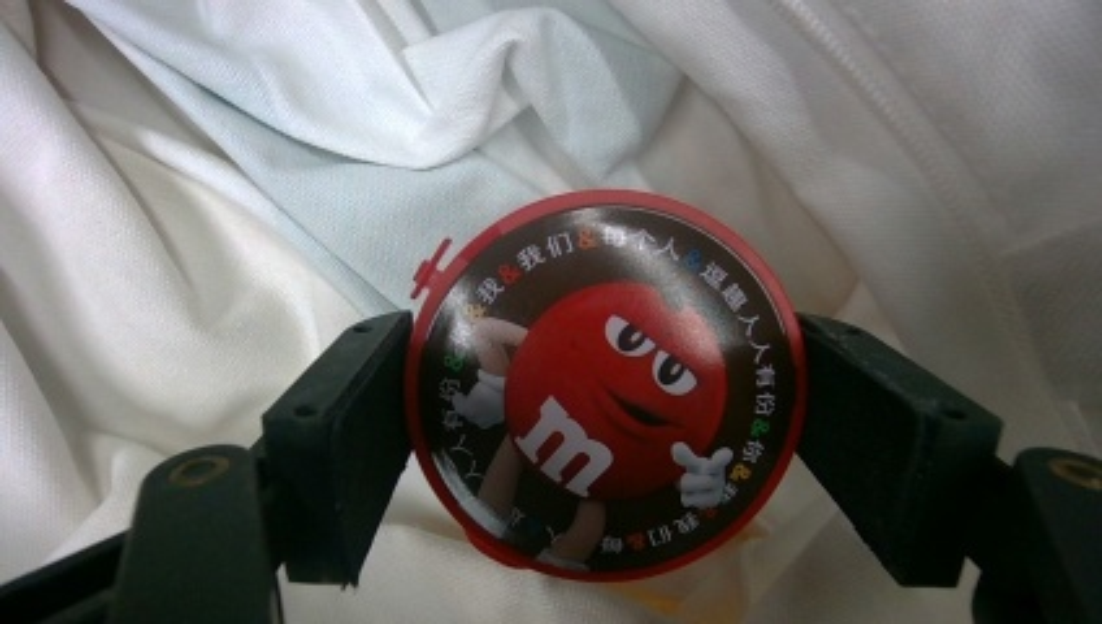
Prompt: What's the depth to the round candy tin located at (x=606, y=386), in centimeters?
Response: About 8 cm.

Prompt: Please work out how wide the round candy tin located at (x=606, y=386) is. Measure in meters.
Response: About 0.06 m.

